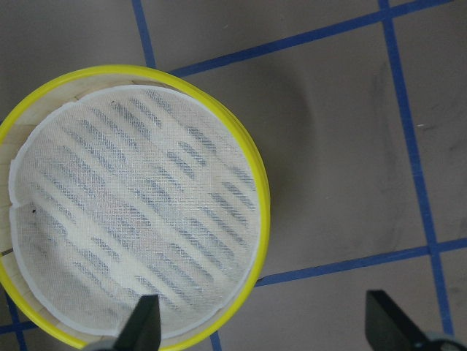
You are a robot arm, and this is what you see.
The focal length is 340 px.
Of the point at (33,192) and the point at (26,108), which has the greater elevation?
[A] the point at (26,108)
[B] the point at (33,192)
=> [A]
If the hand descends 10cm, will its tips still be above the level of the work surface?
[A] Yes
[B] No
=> [A]
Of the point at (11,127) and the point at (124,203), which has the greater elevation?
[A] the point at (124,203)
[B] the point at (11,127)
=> [B]
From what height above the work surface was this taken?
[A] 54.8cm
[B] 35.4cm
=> [B]
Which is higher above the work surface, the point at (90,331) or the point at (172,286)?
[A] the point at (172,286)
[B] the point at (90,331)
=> [B]
